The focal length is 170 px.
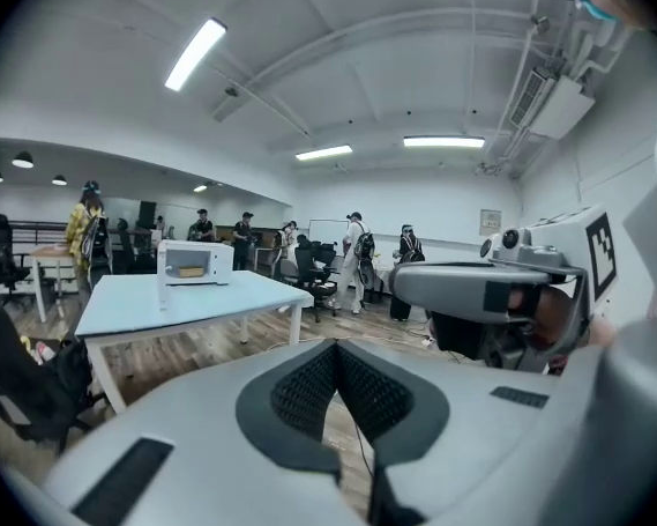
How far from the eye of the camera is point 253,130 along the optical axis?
3.074 meters

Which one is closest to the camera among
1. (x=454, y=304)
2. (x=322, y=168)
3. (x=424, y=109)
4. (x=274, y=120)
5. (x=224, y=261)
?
(x=454, y=304)

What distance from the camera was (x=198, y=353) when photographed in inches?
53.01

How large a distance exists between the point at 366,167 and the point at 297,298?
371.3 cm

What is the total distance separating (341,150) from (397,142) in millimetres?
1182

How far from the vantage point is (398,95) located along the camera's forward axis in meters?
1.806

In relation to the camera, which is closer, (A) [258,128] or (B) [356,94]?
(B) [356,94]

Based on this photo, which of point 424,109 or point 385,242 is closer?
point 424,109

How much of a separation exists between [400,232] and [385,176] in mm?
1398

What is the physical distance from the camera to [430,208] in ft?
10.761

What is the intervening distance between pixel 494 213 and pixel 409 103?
2.708m

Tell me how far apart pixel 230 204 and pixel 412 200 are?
6.542 metres

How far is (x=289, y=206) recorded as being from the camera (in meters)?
4.959

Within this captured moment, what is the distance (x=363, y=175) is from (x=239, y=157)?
9.563 feet

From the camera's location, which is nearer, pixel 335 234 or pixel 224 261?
pixel 224 261

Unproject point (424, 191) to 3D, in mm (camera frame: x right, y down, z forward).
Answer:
(2078, -1547, 3295)

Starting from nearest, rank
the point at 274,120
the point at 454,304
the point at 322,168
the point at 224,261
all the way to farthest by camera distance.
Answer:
the point at 454,304, the point at 224,261, the point at 274,120, the point at 322,168

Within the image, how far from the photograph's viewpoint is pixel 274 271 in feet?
16.065

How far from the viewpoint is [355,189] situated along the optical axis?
159.92 inches

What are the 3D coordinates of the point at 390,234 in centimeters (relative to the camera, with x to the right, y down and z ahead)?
(140.0, -64.5, 373.3)

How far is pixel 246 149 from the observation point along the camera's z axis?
333.1 centimetres

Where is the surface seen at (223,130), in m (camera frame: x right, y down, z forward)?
(-2.203, -2.701, 2.733)

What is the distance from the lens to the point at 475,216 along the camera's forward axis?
2840mm
